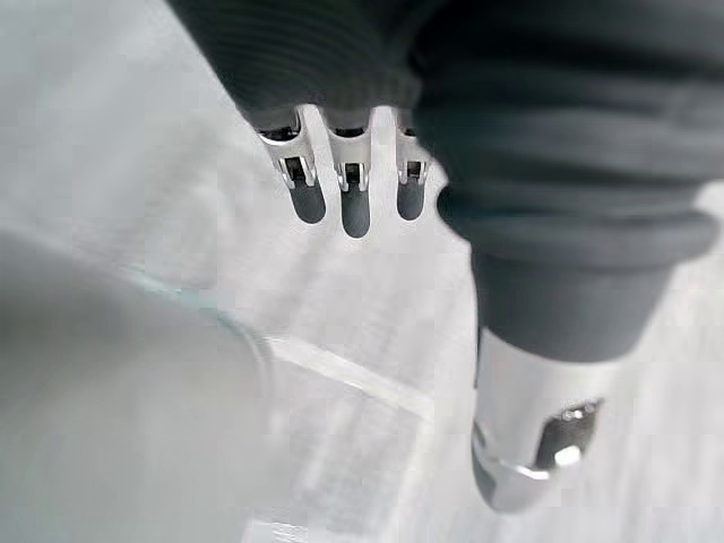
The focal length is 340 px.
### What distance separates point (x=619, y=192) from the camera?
5.0 cm

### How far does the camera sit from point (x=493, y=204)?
5.9 cm

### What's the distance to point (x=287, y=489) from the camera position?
48.0 cm

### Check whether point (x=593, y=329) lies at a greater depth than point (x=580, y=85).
Yes

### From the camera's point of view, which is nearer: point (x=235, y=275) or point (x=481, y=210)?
Point (x=481, y=210)

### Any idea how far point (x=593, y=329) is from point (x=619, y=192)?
2.7 cm

